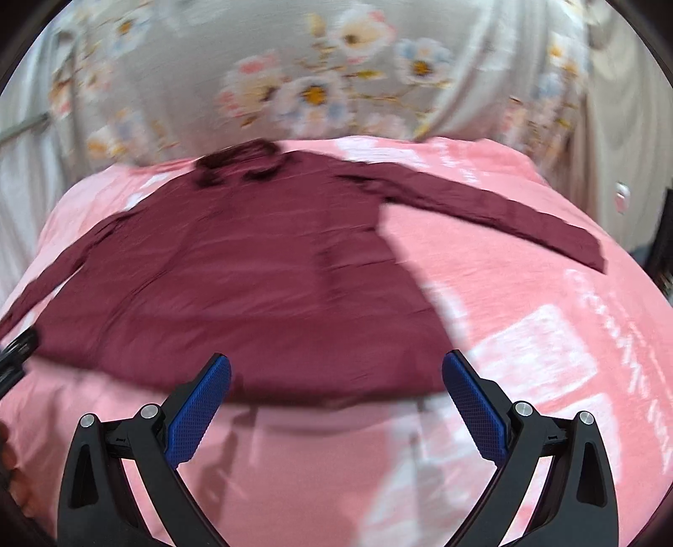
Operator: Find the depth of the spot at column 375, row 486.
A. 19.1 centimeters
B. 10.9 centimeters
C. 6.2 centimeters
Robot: B. 10.9 centimeters
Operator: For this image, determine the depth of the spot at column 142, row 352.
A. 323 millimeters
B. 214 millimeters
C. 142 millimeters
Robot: C. 142 millimeters
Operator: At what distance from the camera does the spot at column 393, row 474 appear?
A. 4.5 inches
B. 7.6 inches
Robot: A. 4.5 inches
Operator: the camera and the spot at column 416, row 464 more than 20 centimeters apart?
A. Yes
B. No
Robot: B. No
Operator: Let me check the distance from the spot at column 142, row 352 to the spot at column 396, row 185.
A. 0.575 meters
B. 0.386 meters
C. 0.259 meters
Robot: B. 0.386 meters
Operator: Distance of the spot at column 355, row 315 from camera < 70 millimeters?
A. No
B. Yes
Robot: A. No
